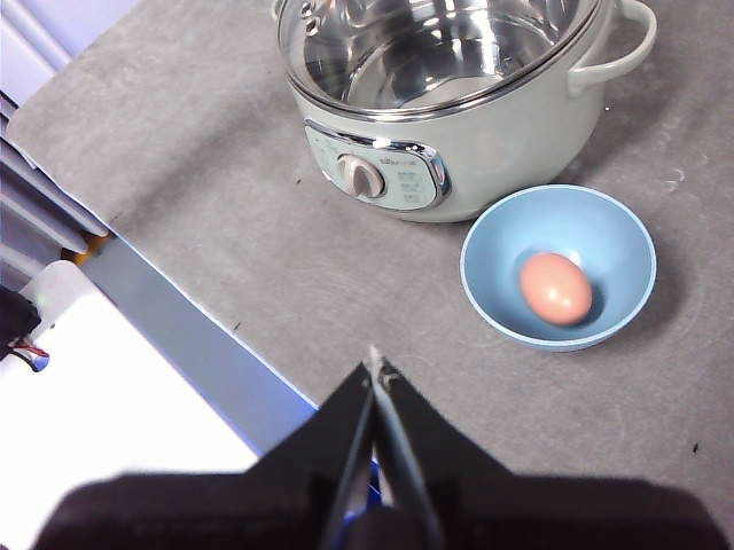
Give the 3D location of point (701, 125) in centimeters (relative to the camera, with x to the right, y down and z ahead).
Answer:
(26.1, -11.9, 41.7)

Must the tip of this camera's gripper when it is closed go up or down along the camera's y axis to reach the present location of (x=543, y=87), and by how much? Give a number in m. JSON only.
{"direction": "up", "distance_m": 0.142}

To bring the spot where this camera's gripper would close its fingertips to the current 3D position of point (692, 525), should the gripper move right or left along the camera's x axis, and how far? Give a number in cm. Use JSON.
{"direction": "right", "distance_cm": 3.3}

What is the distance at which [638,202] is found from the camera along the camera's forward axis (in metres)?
0.401

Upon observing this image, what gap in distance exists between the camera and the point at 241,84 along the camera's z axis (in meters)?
0.609

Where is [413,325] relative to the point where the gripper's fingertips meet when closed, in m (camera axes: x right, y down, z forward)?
(0.029, 0.015, 0.268)

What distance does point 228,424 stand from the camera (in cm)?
41.6

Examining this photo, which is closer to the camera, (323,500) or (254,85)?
(323,500)

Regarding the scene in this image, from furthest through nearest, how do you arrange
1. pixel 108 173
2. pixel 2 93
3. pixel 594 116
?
1. pixel 2 93
2. pixel 108 173
3. pixel 594 116

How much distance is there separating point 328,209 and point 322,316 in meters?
0.111

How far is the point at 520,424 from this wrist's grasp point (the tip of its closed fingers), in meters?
0.245

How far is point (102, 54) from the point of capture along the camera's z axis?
2.389 feet

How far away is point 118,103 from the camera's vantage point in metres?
0.658

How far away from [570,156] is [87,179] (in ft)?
1.717

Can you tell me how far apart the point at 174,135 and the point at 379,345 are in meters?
0.371

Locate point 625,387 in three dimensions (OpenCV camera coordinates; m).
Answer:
(0.163, 0.075, 0.339)

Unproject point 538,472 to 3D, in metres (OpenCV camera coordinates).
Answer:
(0.103, 0.126, 0.329)

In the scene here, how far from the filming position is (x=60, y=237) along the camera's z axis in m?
1.583

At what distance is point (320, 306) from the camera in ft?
1.423

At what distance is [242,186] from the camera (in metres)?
0.528

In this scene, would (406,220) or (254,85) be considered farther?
(254,85)

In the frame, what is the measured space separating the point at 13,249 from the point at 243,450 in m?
1.439

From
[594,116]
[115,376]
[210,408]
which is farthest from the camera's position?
[115,376]

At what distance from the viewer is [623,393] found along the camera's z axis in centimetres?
33.8

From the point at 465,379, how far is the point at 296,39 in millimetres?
283

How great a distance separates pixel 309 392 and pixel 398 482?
315 millimetres

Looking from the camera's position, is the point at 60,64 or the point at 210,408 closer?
the point at 210,408
